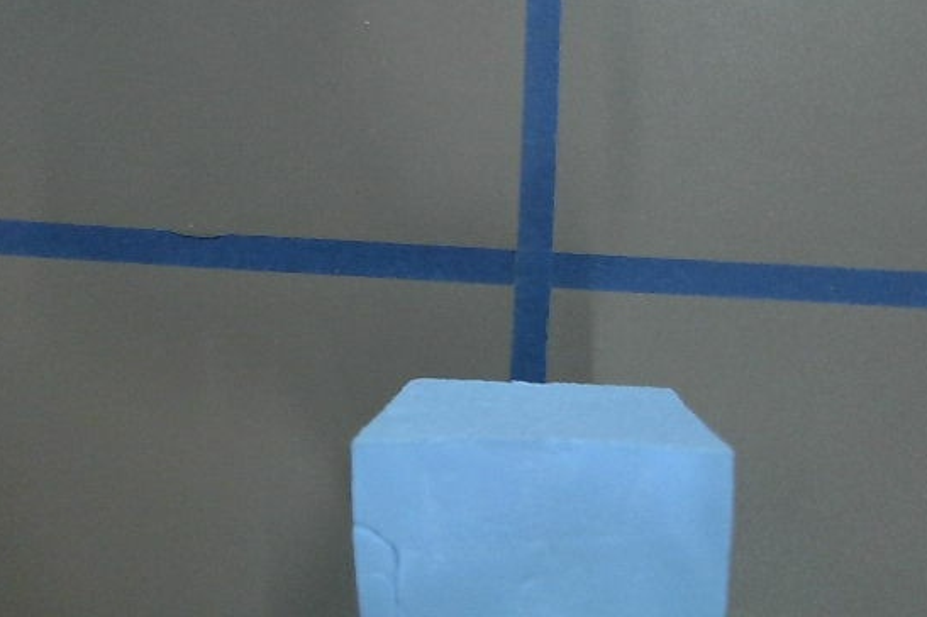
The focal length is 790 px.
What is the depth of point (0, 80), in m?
0.228
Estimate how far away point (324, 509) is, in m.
0.215
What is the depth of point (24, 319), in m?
0.222
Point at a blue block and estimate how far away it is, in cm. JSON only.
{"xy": [514, 499], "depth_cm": 12.4}
